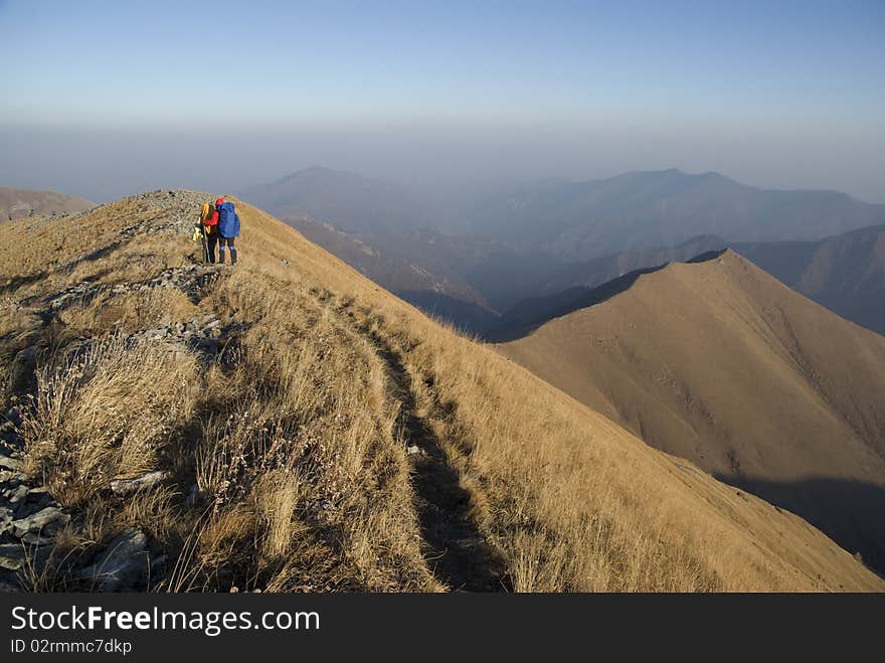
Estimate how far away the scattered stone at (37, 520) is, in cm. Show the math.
Endpoints: (14, 535), (65, 513)
Real size ≈ 32.2 cm
Size in the image = √((65 − 14)² + (535 − 513)²) = 56 px
Focal length ≈ 440 px
Depth = focal length × real size ÷ size in the image = 440 × 32.2 ÷ 56 = 253.0 cm
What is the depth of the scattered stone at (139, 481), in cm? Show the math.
Endpoints: (110, 489), (168, 476)
Real size ≈ 39.8 cm
Size in the image = √((168 − 110)² + (489 − 476)²) = 59 px
Depth = focal length × real size ÷ size in the image = 440 × 39.8 ÷ 59 = 296.8 cm
